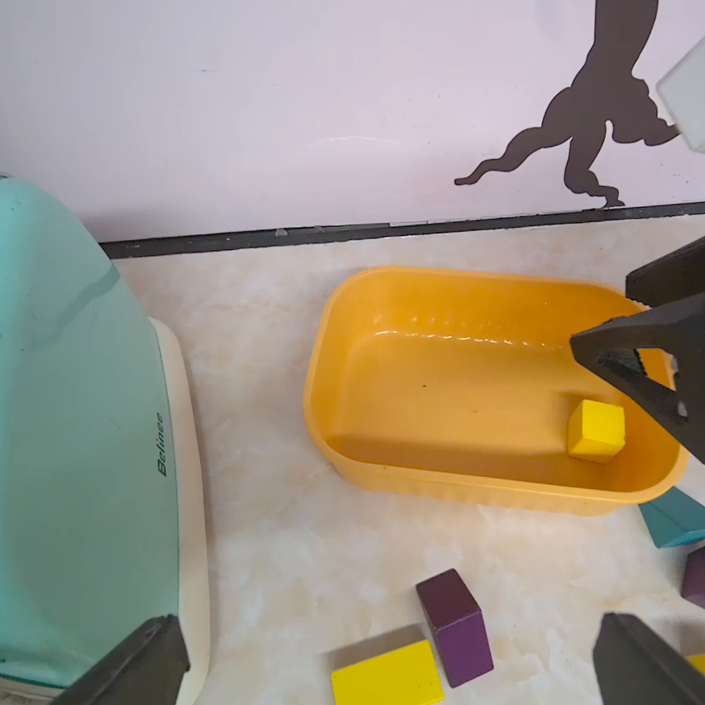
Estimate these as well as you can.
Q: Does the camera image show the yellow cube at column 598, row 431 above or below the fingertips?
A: Above.
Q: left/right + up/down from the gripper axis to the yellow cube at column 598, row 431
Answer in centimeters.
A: Right by 14.8 centimeters, then down by 8.0 centimeters.
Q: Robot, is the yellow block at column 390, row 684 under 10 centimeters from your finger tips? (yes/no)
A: No.
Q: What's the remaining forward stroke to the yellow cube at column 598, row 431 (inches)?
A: Approximately 8.1 inches.
